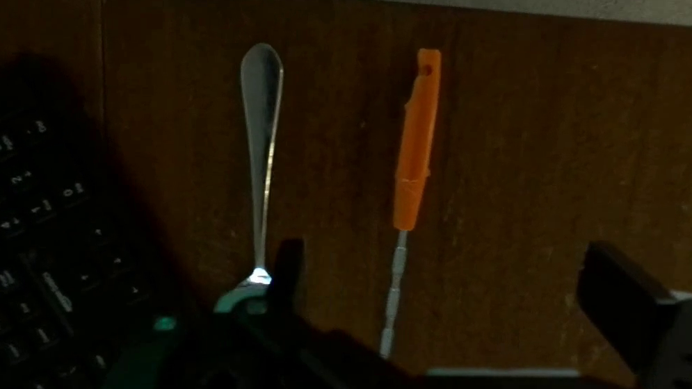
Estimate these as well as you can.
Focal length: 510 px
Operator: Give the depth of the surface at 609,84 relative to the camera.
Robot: ~11.8 in
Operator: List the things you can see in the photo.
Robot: Keyboard, metal utensil, orange-handled utensil, wooden surface, dark gripper parts
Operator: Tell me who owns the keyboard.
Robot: Can't tell from the photo
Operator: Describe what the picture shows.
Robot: A dim view of a brown wooden surface shows a metal utensil beside an orange-handled one, with part of a black keyboard on the left and dark gripper parts near the bottom and right.
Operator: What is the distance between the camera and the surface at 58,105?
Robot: ~11.0 in
